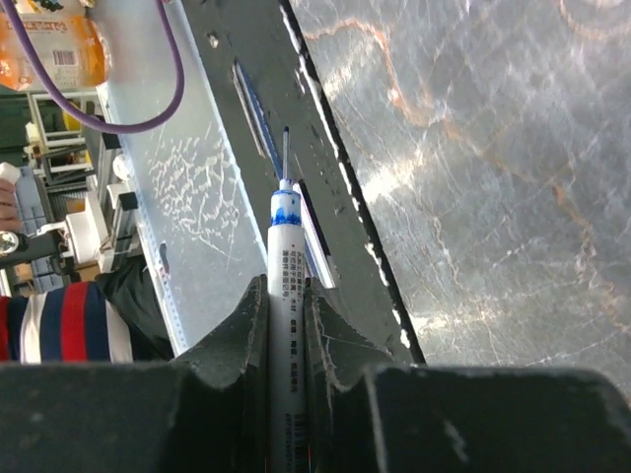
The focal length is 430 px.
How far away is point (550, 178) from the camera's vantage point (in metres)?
0.14

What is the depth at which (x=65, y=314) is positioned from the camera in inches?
35.44

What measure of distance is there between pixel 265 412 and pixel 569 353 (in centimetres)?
11.2

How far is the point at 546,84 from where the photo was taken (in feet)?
0.45

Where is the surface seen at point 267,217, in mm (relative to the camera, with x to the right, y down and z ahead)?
(-35, -14, 310)

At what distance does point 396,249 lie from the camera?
0.21m

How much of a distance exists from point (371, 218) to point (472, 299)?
66 millimetres

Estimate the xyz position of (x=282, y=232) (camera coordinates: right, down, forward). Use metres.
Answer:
(-0.010, -0.001, 0.125)

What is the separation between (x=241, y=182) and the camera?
33.3 centimetres

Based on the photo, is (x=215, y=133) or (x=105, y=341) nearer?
(x=215, y=133)

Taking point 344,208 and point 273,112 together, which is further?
point 273,112

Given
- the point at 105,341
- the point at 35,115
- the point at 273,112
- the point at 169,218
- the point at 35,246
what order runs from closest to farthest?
1. the point at 273,112
2. the point at 169,218
3. the point at 35,246
4. the point at 105,341
5. the point at 35,115

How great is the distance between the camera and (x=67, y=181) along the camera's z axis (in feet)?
11.06

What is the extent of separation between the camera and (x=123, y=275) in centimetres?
88.1

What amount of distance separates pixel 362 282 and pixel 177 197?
311mm

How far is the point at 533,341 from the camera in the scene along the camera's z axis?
0.16 m

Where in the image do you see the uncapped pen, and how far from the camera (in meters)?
(284, 285), 0.118 meters

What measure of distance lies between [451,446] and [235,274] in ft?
1.20
